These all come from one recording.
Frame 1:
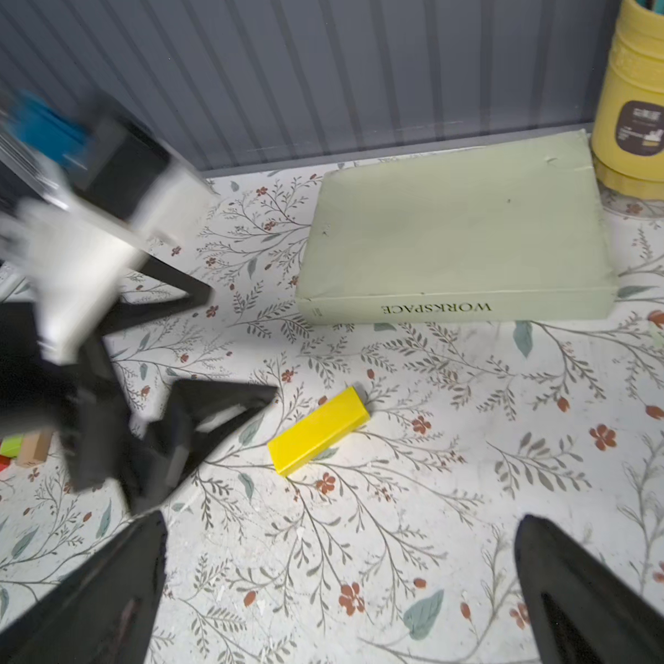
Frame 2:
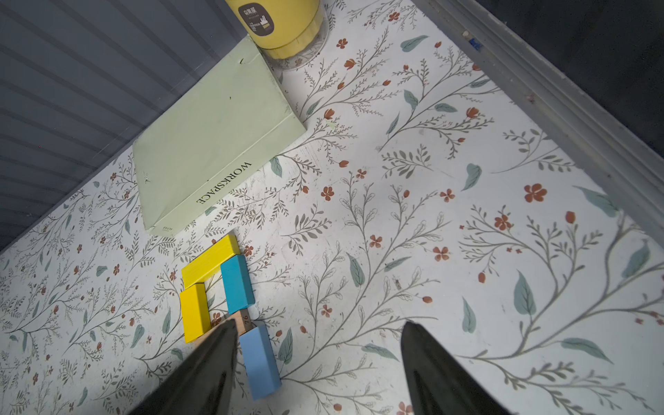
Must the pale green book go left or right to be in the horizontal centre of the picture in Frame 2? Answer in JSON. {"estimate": "right"}
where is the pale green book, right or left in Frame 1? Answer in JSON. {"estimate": "right"}
